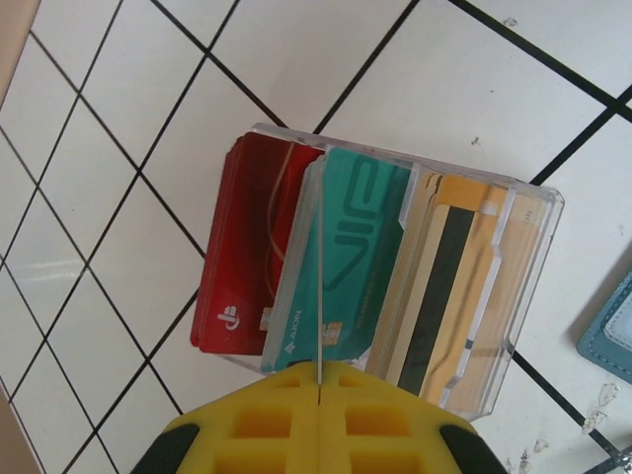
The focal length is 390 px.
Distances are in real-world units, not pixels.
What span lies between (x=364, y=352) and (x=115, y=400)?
0.238m

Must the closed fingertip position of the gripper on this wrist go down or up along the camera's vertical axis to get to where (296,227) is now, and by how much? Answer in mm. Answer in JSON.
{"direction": "up", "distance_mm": 38}

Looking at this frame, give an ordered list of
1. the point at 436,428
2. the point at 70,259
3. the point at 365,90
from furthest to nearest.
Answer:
the point at 70,259, the point at 365,90, the point at 436,428

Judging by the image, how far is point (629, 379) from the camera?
15.0 centimetres

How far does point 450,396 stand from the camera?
0.157 meters

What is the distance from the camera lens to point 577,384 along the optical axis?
16.1 cm

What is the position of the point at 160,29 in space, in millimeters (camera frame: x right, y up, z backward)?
(-107, 147, -270)

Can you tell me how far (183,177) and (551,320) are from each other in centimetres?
22.8

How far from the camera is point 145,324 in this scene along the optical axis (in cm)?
28.9

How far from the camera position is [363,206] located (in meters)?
0.153

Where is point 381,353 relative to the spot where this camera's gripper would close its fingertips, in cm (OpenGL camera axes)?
(2.4, -0.9, -5.5)

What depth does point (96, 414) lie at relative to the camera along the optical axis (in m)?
0.324

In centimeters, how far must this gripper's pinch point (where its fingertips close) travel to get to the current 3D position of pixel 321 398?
2.1

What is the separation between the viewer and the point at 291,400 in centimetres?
7.2

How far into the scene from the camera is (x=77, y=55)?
317 mm

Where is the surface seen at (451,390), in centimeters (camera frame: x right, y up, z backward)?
(5.6, -6.1, -15.7)

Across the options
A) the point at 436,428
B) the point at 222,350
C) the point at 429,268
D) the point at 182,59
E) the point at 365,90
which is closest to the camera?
the point at 436,428

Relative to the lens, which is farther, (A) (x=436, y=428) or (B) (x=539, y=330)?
(B) (x=539, y=330)

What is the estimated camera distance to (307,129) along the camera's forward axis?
217 millimetres

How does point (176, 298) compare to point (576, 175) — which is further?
point (176, 298)

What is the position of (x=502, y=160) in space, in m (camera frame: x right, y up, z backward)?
(0.083, 0.035, -0.172)

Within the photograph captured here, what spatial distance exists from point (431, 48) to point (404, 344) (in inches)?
5.39

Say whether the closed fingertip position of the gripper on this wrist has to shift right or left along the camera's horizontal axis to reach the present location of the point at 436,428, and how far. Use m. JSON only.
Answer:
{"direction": "right", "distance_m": 0.019}

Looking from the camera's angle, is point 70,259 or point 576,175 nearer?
point 576,175

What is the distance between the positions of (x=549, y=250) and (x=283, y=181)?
11.6cm

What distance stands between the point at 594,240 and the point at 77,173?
14.06 inches

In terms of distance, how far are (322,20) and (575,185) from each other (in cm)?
15.0
